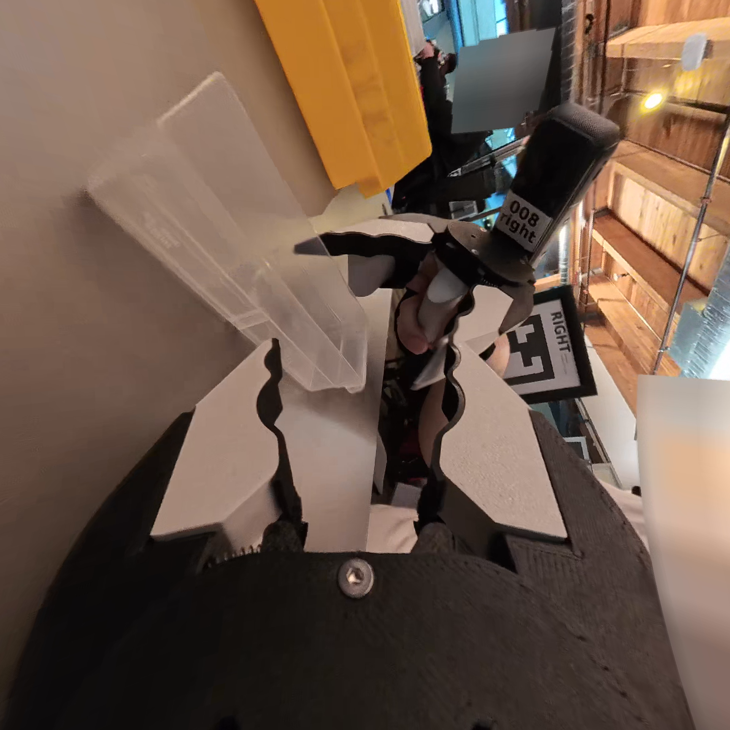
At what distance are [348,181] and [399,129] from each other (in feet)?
0.213

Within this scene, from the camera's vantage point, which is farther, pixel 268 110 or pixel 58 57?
pixel 268 110

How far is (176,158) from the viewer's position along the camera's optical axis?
0.370 feet

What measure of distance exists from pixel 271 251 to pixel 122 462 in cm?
11.3

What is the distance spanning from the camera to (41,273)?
8.4cm

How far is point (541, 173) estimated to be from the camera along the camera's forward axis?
0.633 ft

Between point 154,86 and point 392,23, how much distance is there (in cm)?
20.2

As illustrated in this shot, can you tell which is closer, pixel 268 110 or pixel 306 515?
pixel 306 515

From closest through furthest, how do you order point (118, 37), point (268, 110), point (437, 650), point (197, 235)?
point (437, 650) < point (197, 235) < point (118, 37) < point (268, 110)

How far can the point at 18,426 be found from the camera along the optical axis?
74mm

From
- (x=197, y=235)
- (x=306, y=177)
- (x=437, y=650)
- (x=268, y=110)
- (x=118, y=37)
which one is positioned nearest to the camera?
(x=437, y=650)

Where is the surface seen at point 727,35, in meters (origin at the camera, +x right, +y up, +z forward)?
(2.962, 2.692, 2.502)

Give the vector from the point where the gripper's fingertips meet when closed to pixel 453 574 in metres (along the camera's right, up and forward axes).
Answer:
(0.015, -0.049, -0.102)

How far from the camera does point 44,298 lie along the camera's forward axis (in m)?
0.083

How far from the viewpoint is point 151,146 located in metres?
0.115

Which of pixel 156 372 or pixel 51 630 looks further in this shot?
pixel 156 372

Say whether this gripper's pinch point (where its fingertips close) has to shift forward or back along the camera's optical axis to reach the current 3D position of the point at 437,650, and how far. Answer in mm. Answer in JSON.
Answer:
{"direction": "back", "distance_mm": 110}

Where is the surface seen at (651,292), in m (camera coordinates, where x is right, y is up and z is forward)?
(3.951, 1.004, 4.224)

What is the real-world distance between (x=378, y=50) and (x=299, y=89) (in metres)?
0.073

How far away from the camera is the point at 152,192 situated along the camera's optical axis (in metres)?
0.084

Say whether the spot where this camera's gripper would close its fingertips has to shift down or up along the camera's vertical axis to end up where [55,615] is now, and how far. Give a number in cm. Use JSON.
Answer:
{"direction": "down", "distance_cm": 5.5}

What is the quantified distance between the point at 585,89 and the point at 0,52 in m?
6.597

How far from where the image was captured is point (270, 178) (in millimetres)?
140

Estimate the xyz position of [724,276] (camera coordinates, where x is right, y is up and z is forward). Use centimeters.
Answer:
(272.8, 66.7, 232.2)

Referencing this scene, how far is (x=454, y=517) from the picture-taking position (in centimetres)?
6.9

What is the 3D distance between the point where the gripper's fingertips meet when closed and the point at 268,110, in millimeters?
201

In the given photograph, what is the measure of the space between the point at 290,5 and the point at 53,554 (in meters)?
0.360
